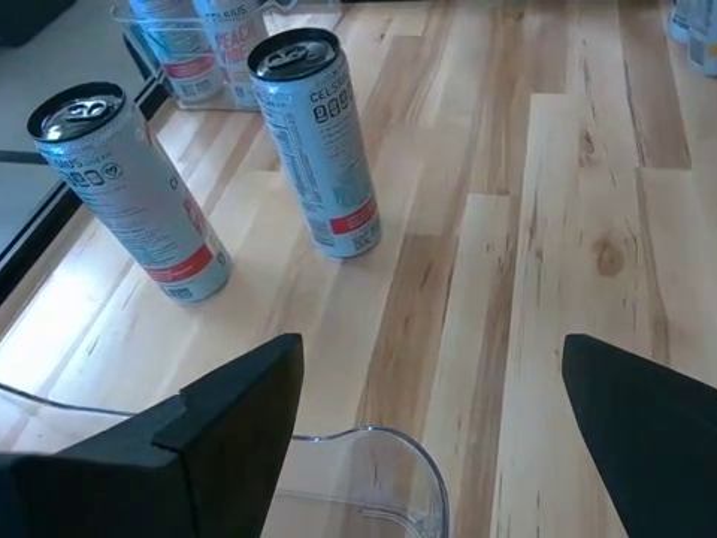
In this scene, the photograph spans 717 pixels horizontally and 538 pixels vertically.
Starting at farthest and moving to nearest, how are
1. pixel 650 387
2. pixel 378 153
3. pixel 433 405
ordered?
1. pixel 378 153
2. pixel 433 405
3. pixel 650 387

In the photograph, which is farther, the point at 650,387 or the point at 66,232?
the point at 66,232

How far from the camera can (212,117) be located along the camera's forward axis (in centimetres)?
54.2

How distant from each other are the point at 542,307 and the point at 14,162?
2.665 metres

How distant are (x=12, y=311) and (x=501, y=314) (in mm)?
392

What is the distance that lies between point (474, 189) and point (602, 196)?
0.102 m

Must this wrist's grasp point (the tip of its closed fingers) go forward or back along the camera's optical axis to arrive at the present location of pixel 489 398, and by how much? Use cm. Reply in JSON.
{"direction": "forward", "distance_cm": 18.5}

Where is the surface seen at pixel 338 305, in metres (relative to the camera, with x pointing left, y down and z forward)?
(0.014, 0.027, 0.358)

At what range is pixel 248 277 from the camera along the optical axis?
391 mm

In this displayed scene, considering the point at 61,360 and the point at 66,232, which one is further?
the point at 66,232

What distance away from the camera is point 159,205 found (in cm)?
31.4

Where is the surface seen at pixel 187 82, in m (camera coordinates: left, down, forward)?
(0.181, -0.197, 0.529)

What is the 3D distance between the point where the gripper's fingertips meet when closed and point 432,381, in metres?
0.208

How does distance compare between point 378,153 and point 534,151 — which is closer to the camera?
point 534,151

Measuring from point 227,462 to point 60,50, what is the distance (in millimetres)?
3588

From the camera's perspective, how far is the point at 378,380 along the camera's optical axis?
0.316 meters

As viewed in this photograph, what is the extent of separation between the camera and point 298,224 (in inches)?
16.38

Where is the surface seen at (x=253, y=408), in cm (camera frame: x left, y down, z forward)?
(1.7, 2.2, 7.9)

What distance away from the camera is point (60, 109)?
0.945 feet

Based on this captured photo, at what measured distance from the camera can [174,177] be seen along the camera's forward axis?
32.2cm

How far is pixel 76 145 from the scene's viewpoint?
27.0cm

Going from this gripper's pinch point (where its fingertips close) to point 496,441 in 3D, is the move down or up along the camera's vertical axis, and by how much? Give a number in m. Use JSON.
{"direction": "down", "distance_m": 0.081}

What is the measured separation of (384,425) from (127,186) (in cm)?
20.9

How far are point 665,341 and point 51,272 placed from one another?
48.4cm

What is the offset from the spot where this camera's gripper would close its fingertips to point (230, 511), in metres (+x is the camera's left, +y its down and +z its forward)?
(0.038, 0.016, -0.035)

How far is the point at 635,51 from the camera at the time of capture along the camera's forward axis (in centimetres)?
47.9

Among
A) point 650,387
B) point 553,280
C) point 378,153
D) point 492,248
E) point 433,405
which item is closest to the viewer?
point 650,387
